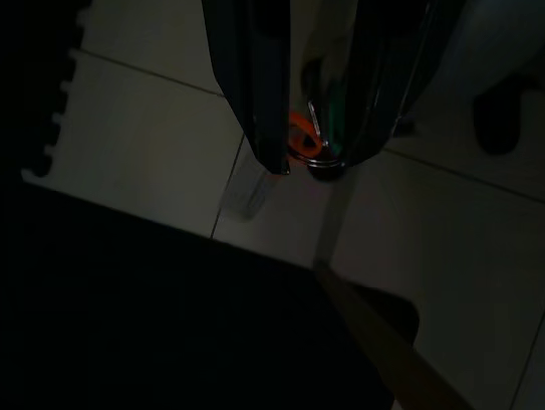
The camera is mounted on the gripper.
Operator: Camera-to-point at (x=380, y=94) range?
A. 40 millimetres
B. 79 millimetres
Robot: B
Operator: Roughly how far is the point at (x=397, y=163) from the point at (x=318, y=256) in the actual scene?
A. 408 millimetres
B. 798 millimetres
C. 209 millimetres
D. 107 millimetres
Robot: C
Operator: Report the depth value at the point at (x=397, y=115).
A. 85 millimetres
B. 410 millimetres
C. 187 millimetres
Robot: A
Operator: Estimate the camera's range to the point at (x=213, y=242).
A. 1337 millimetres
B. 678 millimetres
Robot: B
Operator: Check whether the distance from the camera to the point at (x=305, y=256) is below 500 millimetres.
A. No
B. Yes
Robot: A
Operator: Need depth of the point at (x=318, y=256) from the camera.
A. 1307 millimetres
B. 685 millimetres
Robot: B
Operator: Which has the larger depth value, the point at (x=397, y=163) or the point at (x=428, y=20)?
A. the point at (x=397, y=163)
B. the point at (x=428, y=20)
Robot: A
